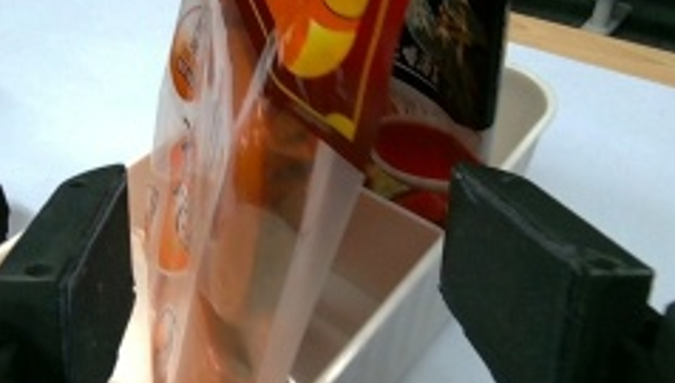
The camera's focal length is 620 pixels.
**Compared to the spot at pixel (x=63, y=253), how much farther from the lens is the spot at pixel (x=333, y=251)? Answer in inches.**
1.2 inches

**Compared to the spot at pixel (x=83, y=222), how much farther from the lens is the bag at (x=259, y=151)? Answer in inches.**
1.6 inches

**Compared to the spot at pixel (x=506, y=234), how much farther from the lens is the spot at pixel (x=313, y=214)? Answer in inches.**
0.9 inches

**Compared to the spot at pixel (x=231, y=69), how much farther from the lens is the spot at pixel (x=327, y=336)? Answer in inches.**
4.8 inches

